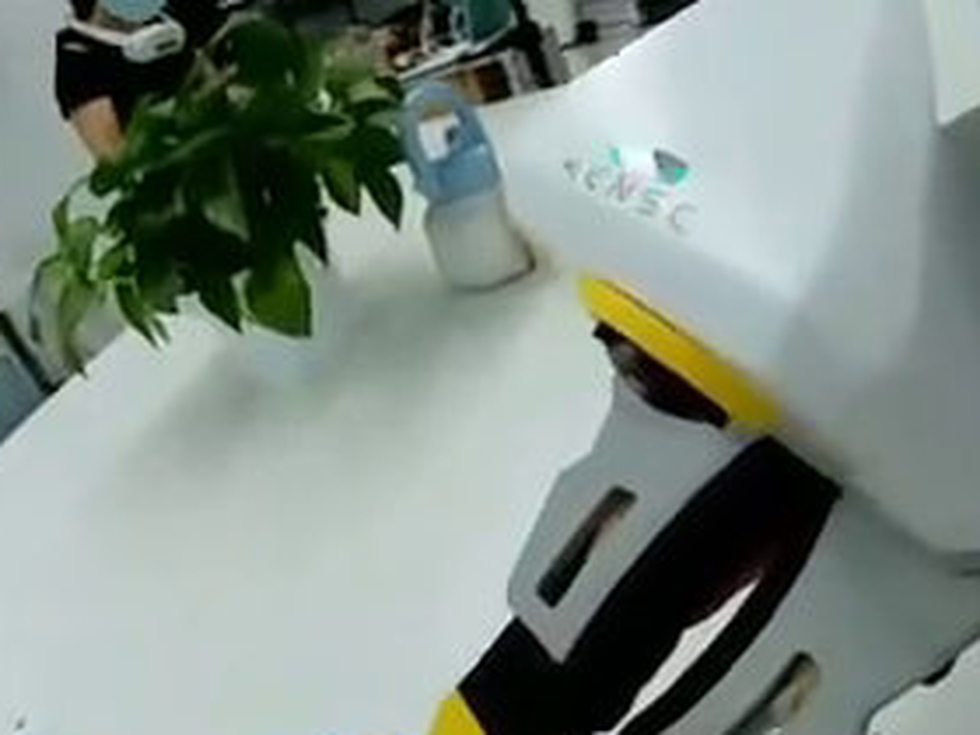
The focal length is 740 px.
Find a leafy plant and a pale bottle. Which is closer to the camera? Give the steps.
Leafy plant: at (229, 180), depth ≈ 51.4 cm
Pale bottle: at (463, 194), depth ≈ 67.2 cm
Depths: 51.4 < 67.2
Closer: leafy plant
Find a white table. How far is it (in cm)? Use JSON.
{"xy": [208, 621], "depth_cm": 44.4}
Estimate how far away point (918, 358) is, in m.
0.055
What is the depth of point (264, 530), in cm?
50.7
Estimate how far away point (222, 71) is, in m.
0.563
